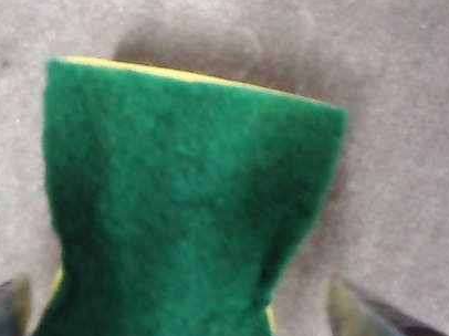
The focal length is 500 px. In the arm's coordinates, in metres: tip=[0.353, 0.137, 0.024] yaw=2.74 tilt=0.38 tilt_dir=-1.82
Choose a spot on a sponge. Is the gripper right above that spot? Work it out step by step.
Sponge: pixel (183, 260)
Spot straight below the gripper: (179, 287)
Error right in the image ~ 0.001 m
Error up in the image ~ 0.010 m
Image right, in the arm's axes = (cos(yaw), sin(yaw)) = (cos(2.74), sin(2.74)) = (-0.920, 0.391)
Image up, in the arm's axes = (-sin(yaw), cos(yaw)) = (-0.391, -0.920)
Move = error right * image right + error up * image up = 0.001 * (-0.920, 0.391) + 0.010 * (-0.391, -0.920) = (-0.005, -0.009) m
Target = tip + move = (0.353, 0.137) + (-0.005, -0.009) = (0.348, 0.128) m
Length of the move = sqrt((-0.005)**2 + (-0.009)**2) = 0.010 m
Lined up (within 0.02 m)? 0.010 < 0.02, so yes
